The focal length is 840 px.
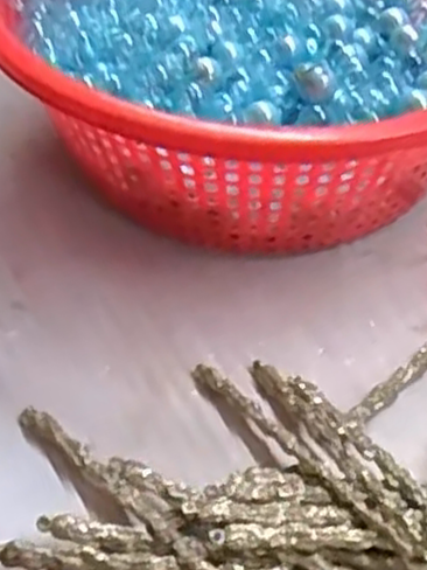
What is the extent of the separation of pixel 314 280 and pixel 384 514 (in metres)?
0.167

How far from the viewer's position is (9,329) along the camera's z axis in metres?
0.504

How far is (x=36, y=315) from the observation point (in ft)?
1.692

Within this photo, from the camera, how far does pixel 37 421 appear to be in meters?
0.453

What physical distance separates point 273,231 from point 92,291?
0.117m

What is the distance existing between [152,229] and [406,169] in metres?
0.164

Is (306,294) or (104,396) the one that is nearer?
(104,396)

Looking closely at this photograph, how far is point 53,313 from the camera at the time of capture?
517 millimetres

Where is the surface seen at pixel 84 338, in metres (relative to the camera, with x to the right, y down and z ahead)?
(-0.074, 0.030, 0.502)

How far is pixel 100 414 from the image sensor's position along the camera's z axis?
45.5 cm

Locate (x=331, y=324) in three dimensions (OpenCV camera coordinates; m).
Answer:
(0.071, 0.023, 0.499)

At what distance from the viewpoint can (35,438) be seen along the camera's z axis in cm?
44.9

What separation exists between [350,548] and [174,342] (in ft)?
0.521

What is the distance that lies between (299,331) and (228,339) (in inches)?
1.66

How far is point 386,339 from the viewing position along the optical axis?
1.613ft

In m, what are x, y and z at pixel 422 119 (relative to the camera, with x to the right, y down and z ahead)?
(0.107, -0.084, 0.420)

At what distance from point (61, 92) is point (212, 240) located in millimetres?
138

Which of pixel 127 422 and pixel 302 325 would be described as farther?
pixel 302 325

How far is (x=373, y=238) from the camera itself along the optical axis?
54.4 centimetres

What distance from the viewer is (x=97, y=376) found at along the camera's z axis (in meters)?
0.477
